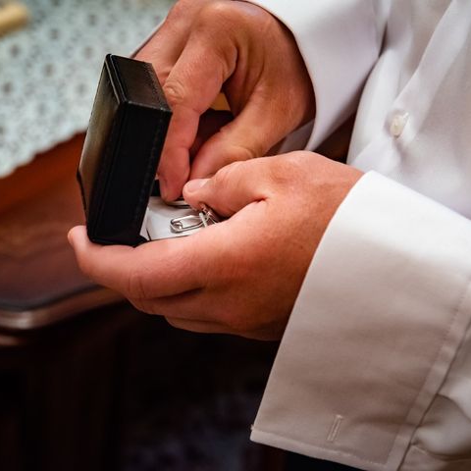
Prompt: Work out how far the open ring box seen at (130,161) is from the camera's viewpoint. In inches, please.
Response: 19.5 in

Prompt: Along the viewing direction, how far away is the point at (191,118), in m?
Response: 0.567 m

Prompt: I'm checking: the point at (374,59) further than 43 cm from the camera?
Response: Yes

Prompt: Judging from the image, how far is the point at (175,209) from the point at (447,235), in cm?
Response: 13.3 cm

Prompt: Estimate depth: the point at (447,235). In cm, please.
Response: 49.3 cm

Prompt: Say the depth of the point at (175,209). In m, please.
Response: 0.561 m

